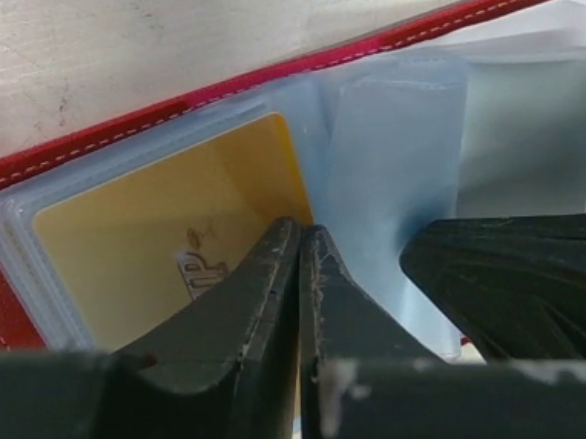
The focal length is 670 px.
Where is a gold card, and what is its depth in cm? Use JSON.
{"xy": [148, 237], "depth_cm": 13.9}
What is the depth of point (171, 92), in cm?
13.9
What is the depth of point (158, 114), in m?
0.139
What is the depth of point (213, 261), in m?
0.148
